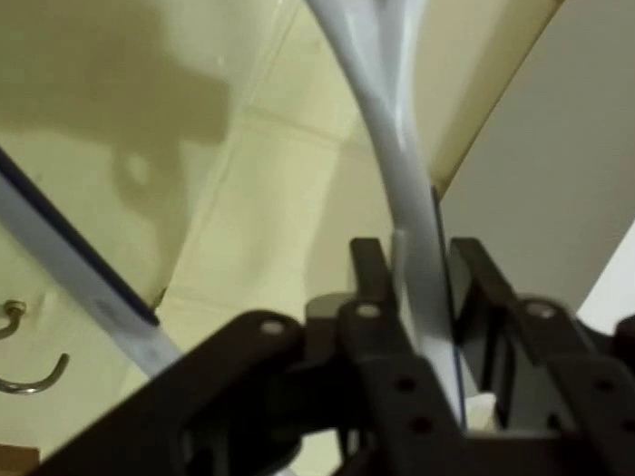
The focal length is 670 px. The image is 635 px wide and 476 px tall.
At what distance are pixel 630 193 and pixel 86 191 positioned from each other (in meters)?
0.17

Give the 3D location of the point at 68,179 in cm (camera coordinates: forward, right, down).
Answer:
(20.8, -7.9, -1.8)

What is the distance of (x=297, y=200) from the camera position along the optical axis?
0.26m

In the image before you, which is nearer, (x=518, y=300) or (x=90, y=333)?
(x=518, y=300)

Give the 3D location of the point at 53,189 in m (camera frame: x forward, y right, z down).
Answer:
(0.207, -0.084, -0.016)

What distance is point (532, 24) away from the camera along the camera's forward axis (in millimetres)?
258

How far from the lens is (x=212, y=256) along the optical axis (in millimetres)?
262

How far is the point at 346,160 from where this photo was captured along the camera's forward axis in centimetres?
26.1

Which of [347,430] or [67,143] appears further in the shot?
[67,143]

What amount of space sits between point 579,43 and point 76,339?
0.687 ft

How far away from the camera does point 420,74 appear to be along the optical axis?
253 millimetres

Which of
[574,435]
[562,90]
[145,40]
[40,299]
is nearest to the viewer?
[574,435]

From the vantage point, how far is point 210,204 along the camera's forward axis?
0.25 meters

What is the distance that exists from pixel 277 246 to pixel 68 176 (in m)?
0.09

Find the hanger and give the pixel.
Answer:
[382,61]

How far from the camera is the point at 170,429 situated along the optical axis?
0.307 feet

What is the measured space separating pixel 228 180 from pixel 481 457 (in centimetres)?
17.4

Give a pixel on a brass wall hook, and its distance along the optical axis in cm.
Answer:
[17, 390], 19.4 cm

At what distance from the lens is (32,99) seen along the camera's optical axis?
19.4 centimetres
